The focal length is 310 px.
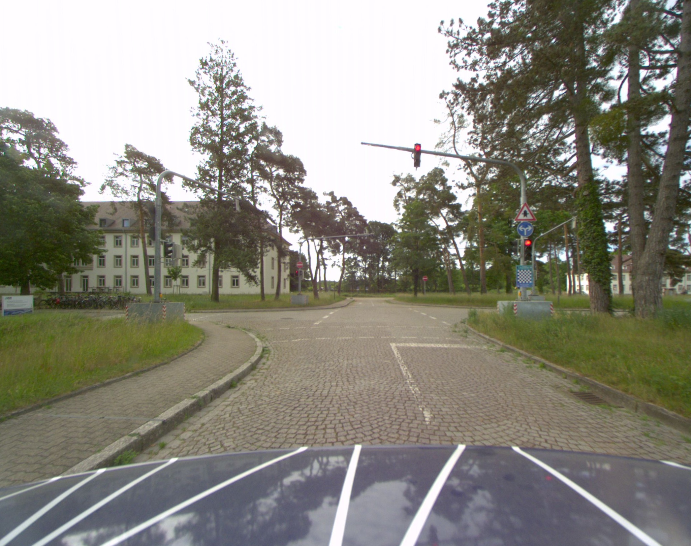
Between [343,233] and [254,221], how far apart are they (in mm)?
9344

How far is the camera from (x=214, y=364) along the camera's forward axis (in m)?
6.79

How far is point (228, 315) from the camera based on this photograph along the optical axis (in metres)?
20.6

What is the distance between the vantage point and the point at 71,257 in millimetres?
27308

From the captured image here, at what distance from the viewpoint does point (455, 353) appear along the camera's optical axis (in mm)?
8008

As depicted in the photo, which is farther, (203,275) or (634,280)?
(203,275)

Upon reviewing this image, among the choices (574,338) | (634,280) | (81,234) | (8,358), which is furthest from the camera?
(81,234)

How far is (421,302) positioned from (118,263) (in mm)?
53232

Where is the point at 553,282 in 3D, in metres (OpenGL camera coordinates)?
(42.18, -2.02, -60.16)

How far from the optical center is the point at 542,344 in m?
7.54

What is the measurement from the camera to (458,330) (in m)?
12.6

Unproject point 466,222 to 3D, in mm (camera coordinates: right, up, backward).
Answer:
(15980, 6485, -39976)

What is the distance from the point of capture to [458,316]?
19.5m

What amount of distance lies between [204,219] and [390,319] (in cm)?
1824

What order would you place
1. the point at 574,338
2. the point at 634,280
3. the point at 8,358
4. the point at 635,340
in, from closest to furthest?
the point at 8,358
the point at 574,338
the point at 635,340
the point at 634,280

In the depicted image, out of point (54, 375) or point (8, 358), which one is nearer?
point (54, 375)

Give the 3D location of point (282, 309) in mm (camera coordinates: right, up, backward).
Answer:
(-5176, -3105, -25629)

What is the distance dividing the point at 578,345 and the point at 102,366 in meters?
10.1

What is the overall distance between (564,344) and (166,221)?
50122 mm

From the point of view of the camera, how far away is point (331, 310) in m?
24.9

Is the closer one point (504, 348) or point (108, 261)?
point (504, 348)

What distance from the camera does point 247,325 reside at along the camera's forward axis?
1506cm

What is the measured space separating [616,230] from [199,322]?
4414 centimetres
